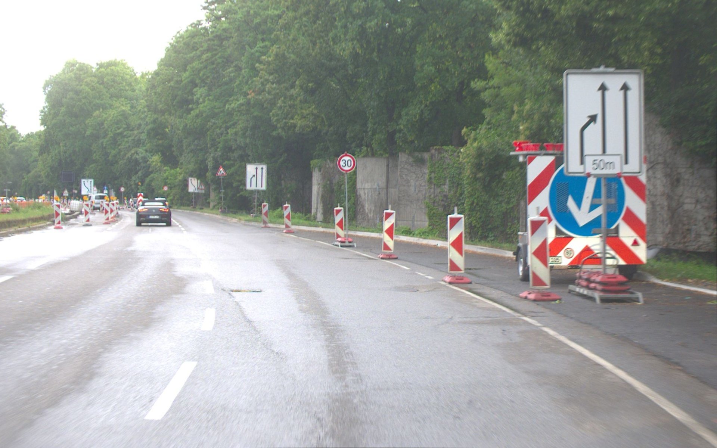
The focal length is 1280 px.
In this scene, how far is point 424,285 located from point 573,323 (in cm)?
749

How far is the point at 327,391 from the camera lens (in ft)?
33.7

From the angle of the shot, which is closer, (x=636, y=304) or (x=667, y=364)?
(x=667, y=364)

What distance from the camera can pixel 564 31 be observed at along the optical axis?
29.3 meters

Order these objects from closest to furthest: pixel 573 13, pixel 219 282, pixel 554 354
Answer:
1. pixel 554 354
2. pixel 219 282
3. pixel 573 13

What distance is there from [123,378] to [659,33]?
19912mm

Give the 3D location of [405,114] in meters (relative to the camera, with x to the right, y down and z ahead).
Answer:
(2.24, -4.69, 57.65)

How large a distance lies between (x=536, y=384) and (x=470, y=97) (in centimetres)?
5050

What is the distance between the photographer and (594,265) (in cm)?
2335

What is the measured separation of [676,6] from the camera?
2757 centimetres

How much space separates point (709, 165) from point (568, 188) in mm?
6985

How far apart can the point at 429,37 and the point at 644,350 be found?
154ft

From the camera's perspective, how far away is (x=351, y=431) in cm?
839

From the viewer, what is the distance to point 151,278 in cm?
2365

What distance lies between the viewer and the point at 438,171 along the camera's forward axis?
2215 inches

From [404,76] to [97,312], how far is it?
40886 millimetres

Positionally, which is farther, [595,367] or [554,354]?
[554,354]

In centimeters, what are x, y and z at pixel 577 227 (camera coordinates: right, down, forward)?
(403, 14, 2331)

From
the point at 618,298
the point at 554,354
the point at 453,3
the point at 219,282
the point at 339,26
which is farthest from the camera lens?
the point at 339,26

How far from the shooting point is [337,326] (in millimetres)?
15279

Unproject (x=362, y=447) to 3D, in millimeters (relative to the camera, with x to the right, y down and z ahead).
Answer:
(41, 1393, 7857)

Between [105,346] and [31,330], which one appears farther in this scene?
[31,330]

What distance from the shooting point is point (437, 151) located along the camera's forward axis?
60.6m
